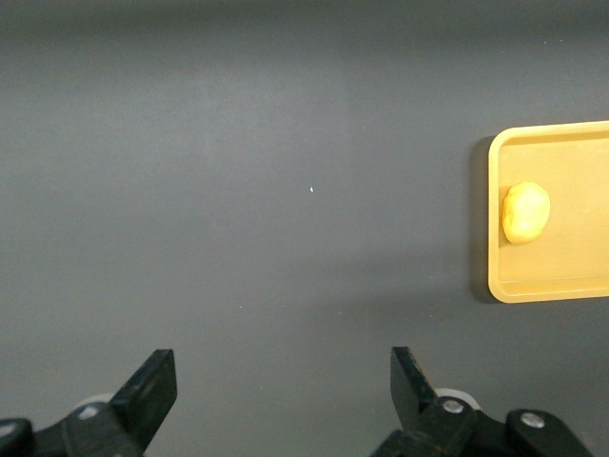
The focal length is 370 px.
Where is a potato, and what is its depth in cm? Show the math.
Location: (526, 210)
Endpoints: (526, 182), (526, 243)
Size in pixels = 243 - 182 = 61 px
Actual size ~ 8.6 cm
Distance from the camera = focal length * actual size / size in pixels = 370 * 8.6 / 61 = 52.2 cm
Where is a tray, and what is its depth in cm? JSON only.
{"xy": [571, 258], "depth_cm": 56.7}
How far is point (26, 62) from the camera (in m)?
0.54
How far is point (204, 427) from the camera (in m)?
0.61
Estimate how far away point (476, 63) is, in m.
0.53
